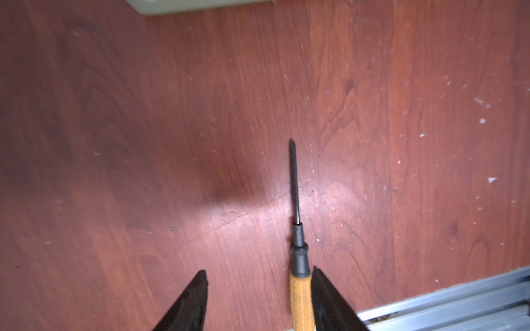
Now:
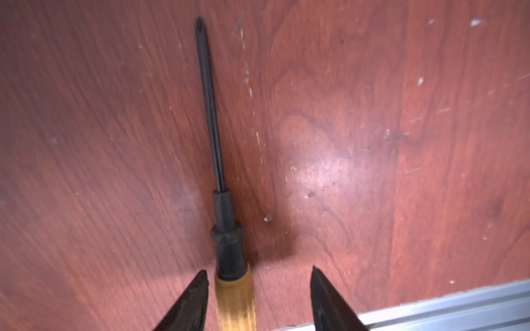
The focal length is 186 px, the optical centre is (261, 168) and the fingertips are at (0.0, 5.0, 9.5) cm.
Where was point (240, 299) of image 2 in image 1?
[307, 290]
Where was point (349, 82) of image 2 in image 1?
[363, 164]
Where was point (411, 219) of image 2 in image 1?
[404, 237]
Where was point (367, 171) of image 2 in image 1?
[375, 209]
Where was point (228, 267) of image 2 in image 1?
[301, 270]
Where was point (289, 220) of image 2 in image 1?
[332, 240]
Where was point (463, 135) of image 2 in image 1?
[426, 187]
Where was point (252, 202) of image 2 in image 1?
[311, 229]
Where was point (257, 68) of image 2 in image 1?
[317, 160]
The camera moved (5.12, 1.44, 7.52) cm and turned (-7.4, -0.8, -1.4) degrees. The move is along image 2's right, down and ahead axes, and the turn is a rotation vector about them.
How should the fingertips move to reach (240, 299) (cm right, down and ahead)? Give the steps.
Match in image 1: (307, 290)
Lens distortion: small
Corrected for the turn = (307, 290) rotated by (7.4, 0.8, 1.4) degrees = (304, 259)
Disparity in x = 304 - 240 = 64 px
Pixels from centre = 304 - 261 = 43 px
Depth = (focal length · move right - pixels from centre · move ahead) / disparity = (186 · 5.12 - 43 · 7.52) / 64 = (952.32 - 323.36) / 64 = 628.96 / 64 = 9.8 cm
Right of the camera ≈ -1.1 cm
Down from the camera ≈ 6.5 cm
Offset = (right, down, depth) - fingertips = (-1.1, 6.5, 9.8) - (0.0, 5.0, 9.5) = (-1.1, 1.5, 0.3) cm
Between the fingers? maybe
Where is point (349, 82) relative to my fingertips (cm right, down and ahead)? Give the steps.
Match in image 1: (363, 164)
Lens distortion: small
Corrected for the turn = (363, 164) rotated by (7.4, 0.8, 1.4) degrees = (368, 142)
Disparity in y = 142 - 82 = 60 px
Pixels from centre = 142 - 168 = -26 px
Depth = (focal length · move down - pixels from centre · move ahead) / disparity = (186 · 1.44 - (-26) · 7.52) / 60 = (267.84 - (-195.52)) / 60 = 463.36 / 60 = 7.7 cm
Right of the camera ≈ 3.7 cm
Down from the camera ≈ -3.3 cm
Offset = (right, down, depth) - fingertips = (3.7, -3.3, 7.7) - (0.0, 5.0, 9.5) = (3.7, -8.3, -1.8) cm
Between the fingers? no
